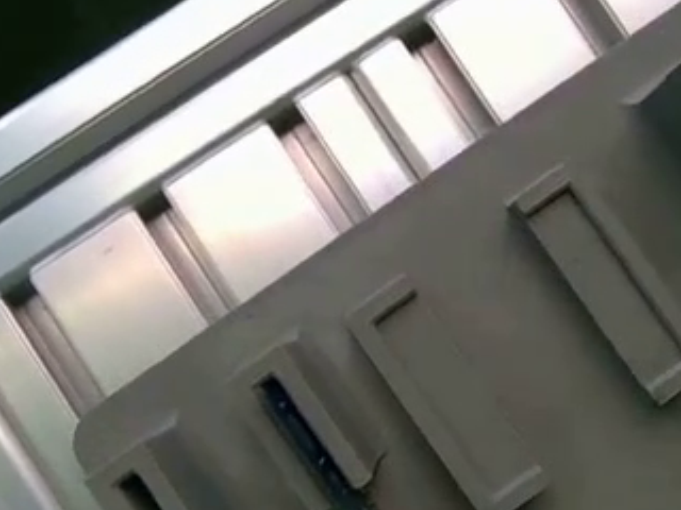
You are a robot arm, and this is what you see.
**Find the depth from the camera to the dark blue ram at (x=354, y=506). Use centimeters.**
18.1 centimeters

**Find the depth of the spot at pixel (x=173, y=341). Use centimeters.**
21.2 centimeters

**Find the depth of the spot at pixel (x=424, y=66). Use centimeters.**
21.7 centimeters

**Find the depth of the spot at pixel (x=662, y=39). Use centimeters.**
20.3 centimeters

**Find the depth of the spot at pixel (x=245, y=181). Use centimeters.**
21.5 centimeters

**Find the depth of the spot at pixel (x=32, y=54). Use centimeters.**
106.0 centimeters

